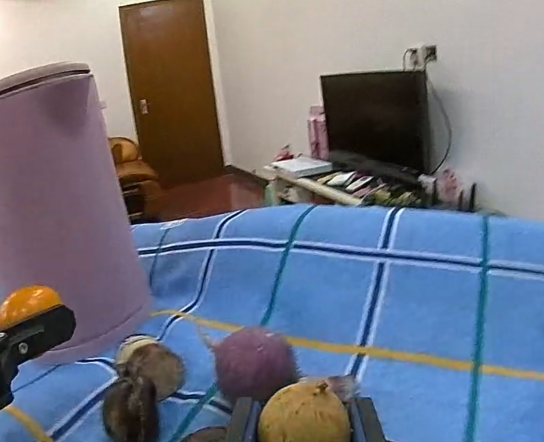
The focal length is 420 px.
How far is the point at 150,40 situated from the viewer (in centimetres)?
403.4

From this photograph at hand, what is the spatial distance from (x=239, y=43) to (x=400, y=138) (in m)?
2.432

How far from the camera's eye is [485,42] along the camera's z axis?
134.1cm

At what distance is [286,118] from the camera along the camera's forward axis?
308.6 centimetres

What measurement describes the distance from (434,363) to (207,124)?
4.446 meters

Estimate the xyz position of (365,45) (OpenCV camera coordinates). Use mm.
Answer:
(461, -933, 2028)

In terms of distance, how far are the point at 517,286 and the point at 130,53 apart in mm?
4474

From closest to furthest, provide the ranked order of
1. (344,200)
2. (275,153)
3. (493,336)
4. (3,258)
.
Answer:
1. (493,336)
2. (3,258)
3. (344,200)
4. (275,153)

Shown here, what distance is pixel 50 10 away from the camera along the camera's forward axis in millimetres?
3556

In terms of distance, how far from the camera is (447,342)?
0.251 m

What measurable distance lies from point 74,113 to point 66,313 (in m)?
0.162

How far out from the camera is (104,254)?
318 millimetres

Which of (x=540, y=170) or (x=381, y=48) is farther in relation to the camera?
(x=381, y=48)

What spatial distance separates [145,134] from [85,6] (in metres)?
1.613

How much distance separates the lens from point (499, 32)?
49.93 inches

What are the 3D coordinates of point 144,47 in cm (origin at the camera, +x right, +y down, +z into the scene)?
(-133.6, -186.9, 403.6)

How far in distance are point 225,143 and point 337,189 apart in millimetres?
2875

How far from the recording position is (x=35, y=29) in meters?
3.541

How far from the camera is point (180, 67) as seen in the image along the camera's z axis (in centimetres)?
422.0

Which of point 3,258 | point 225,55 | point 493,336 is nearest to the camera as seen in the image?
point 493,336

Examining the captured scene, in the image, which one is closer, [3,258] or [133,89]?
[3,258]

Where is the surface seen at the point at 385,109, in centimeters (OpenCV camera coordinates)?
(49.2, -51.2, 179.7)
